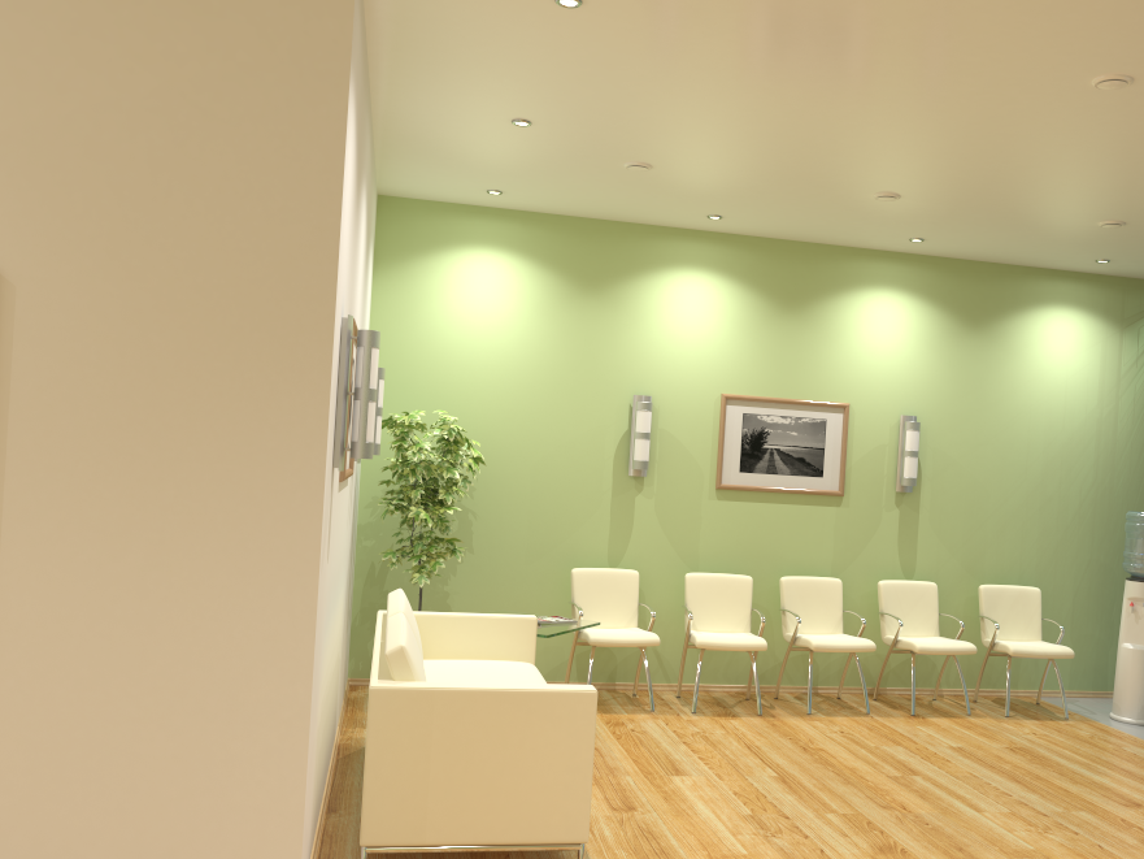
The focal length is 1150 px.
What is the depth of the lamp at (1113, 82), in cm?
480.6
